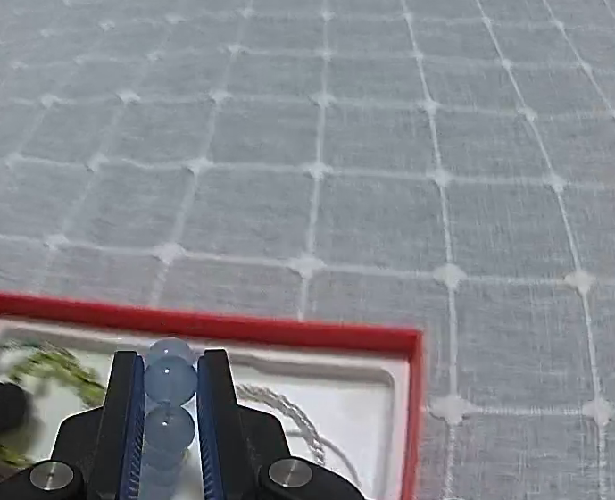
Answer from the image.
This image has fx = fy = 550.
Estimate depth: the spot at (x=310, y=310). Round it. 27 centimeters
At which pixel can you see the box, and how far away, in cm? (x=409, y=412), 19 centimeters
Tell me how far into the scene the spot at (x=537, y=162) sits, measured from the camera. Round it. 34 centimeters
